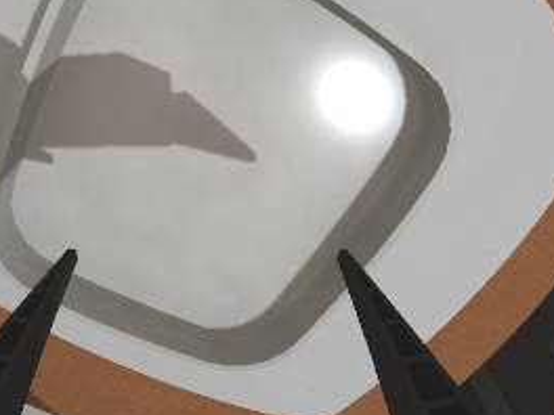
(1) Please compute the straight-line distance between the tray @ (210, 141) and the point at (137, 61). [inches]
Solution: ~2.1 inches
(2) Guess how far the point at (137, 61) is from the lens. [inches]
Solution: ~6.5 inches
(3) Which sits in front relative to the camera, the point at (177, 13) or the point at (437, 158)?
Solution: the point at (177, 13)
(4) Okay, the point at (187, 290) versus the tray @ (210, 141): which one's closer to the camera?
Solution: the tray @ (210, 141)
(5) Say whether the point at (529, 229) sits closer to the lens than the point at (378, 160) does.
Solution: no
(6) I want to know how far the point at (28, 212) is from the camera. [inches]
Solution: ~7.6 inches
